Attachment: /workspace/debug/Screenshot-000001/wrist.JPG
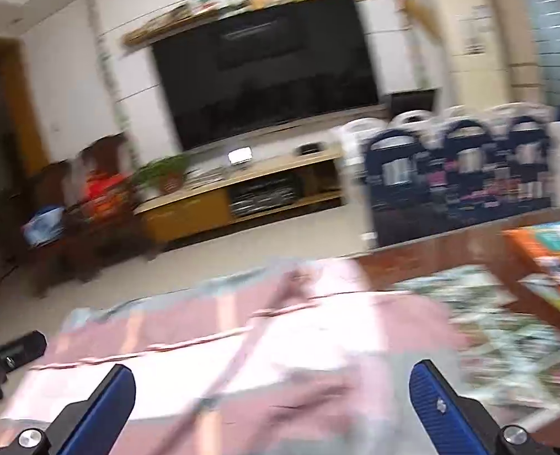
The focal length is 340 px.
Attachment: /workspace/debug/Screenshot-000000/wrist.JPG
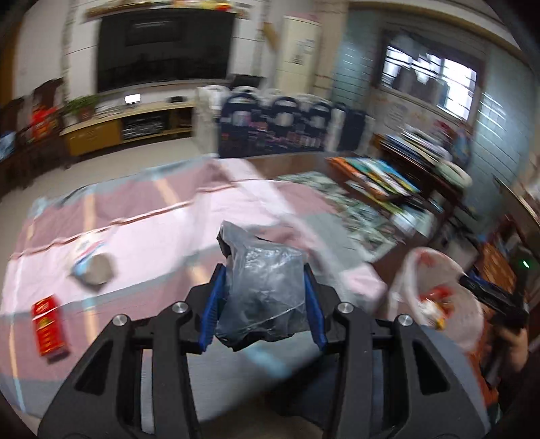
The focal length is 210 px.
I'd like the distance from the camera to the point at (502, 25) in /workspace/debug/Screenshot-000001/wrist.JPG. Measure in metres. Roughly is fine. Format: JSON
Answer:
{"result_m": 1.9}
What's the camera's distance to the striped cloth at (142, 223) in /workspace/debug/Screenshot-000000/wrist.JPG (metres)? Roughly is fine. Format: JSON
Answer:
{"result_m": 0.3}
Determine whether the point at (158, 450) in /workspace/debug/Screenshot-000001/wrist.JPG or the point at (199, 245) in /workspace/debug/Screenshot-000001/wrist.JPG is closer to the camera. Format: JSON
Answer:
{"result": "point at (158, 450) in /workspace/debug/Screenshot-000001/wrist.JPG"}
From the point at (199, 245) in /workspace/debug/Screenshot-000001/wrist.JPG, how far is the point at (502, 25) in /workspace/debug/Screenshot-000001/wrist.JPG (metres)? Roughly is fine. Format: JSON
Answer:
{"result_m": 3.0}
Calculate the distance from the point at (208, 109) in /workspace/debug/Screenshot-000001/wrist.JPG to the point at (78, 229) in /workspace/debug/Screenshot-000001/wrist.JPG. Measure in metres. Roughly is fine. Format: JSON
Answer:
{"result_m": 1.4}
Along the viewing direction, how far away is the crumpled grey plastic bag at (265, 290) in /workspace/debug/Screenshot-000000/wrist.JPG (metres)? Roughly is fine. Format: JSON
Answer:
{"result_m": 0.1}
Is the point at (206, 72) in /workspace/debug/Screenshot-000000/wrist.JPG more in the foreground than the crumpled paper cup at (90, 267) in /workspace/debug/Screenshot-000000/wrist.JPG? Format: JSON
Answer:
{"result": false}
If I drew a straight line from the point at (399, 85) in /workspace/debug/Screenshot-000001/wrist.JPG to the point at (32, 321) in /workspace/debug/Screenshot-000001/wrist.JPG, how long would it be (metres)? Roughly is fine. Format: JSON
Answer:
{"result_m": 3.4}
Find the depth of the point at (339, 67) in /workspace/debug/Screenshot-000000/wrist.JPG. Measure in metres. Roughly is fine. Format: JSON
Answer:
{"result_m": 2.2}
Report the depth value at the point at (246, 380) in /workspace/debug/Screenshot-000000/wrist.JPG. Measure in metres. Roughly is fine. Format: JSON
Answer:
{"result_m": 0.2}
